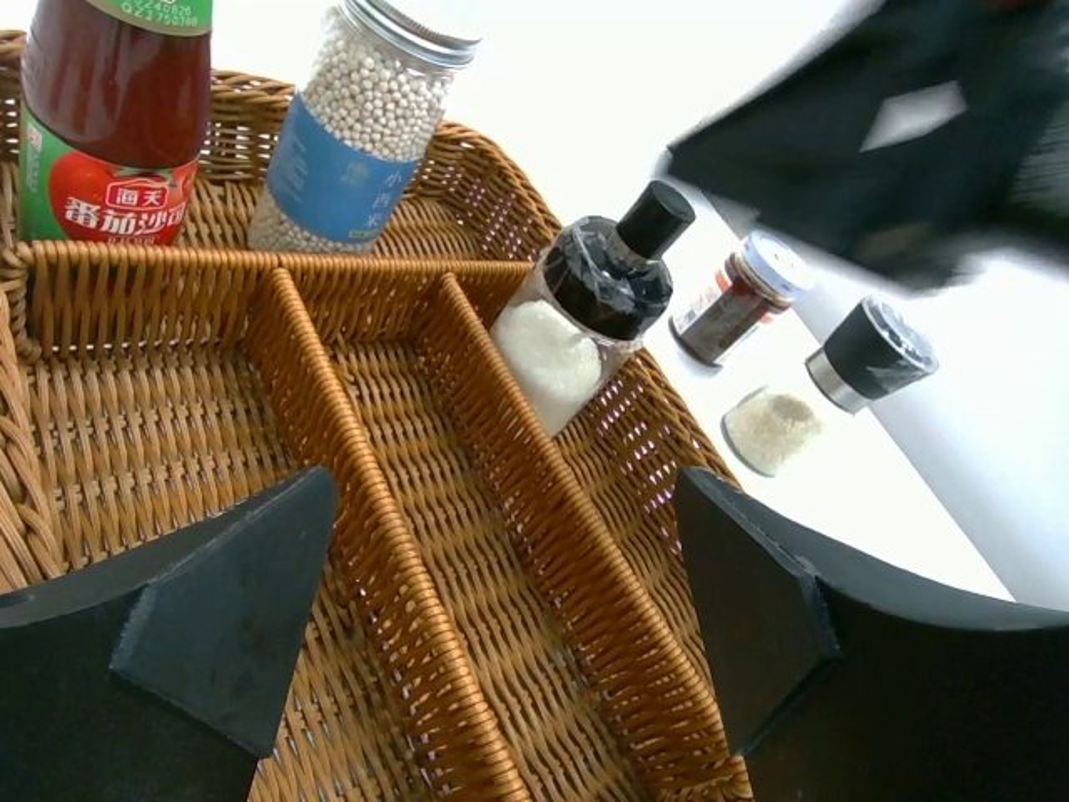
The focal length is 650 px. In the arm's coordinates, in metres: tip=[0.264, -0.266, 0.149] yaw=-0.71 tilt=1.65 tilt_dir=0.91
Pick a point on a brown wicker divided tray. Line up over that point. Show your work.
Brown wicker divided tray: at (385, 568)
Spot straight below the gripper: (326, 675)
Gap right in the picture ~ 0.002 m
Gap up in the picture ~ 0.023 m
Picture right, in the arm's axes = (cos(yaw), sin(yaw)) = (cos(-0.71), sin(-0.71)) = (0.758, -0.652)
Picture up, in the arm's axes = (-sin(yaw), cos(yaw)) = (0.652, 0.758)
Move = gap right * picture right + gap up * picture up = 0.002 * (0.758, -0.652) + 0.023 * (0.652, 0.758) = (0.017, 0.016) m
Goal = tip + move = (0.264, -0.266) + (0.017, 0.016) = (0.281, -0.250) m
Length of the move = sqrt(0.017**2 + 0.016**2) = 0.023 m
Lined up already (within 0.02 m)? 0.023 >= 0.02, so no
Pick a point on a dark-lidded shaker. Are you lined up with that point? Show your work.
Dark-lidded shaker: at (844, 376)
Spot straight below the gripper: (326, 675)
Gap right in the picture ~ 0.260 m
Gap up in the picture ~ 0.212 m
Picture right, in the arm's axes = (cos(yaw), sin(yaw)) = (cos(-0.71), sin(-0.71)) = (0.758, -0.652)
Picture up, in the arm's axes = (-sin(yaw), cos(yaw)) = (0.652, 0.758)
Move = gap right * picture right + gap up * picture up = 0.260 * (0.758, -0.652) + 0.212 * (0.652, 0.758) = (0.335, -0.009) m
Goal = tip + move = (0.264, -0.266) + (0.335, -0.009) = (0.599, -0.275) m
Length of the move = sqrt(0.335**2 + (-0.009)**2) = 0.335 m
Lined up (within 0.02 m)? 0.335 >= 0.02, so no
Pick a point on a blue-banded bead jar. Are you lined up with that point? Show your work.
Blue-banded bead jar: at (359, 134)
Spot straight below the gripper: (326, 675)
Gap right in the picture ~ -0.059 m (as if seen from straight overhead; perspective puts the point's pixel right of the landing spot)
Gap up in the picture ~ 0.171 m
Picture right, in the arm's axes = (cos(yaw), sin(yaw)) = (cos(-0.71), sin(-0.71)) = (0.758, -0.652)
Picture up, in the arm's axes = (-sin(yaw), cos(yaw)) = (0.652, 0.758)
Move = gap right * picture right + gap up * picture up = -0.059 * (0.758, -0.652) + 0.171 * (0.652, 0.758) = (0.067, 0.168) m
Goal = tip + move = (0.264, -0.266) + (0.067, 0.168) = (0.331, -0.098) m
Length of the move = sqrt(0.067**2 + 0.168**2) = 0.181 m
Lined up (within 0.02 m)? 0.181 >= 0.02, so no
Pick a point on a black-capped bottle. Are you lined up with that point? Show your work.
Black-capped bottle: at (593, 301)
Spot straight below the gripper: (326, 675)
Gap right in the picture ~ 0.053 m
Gap up in the picture ~ 0.134 m
Picture right, in the arm's axes = (cos(yaw), sin(yaw)) = (cos(-0.71), sin(-0.71)) = (0.758, -0.652)
Picture up, in the arm's axes = (-sin(yaw), cos(yaw)) = (0.652, 0.758)
Move = gap right * picture right + gap up * picture up = 0.053 * (0.758, -0.652) + 0.134 * (0.652, 0.758) = (0.128, 0.067) m
Goal = tip + move = (0.264, -0.266) + (0.128, 0.067) = (0.392, -0.199) m
Length of the move = sqrt(0.128**2 + 0.067**2) = 0.144 m
Lined up (within 0.02 m)? 0.144 >= 0.02, so no
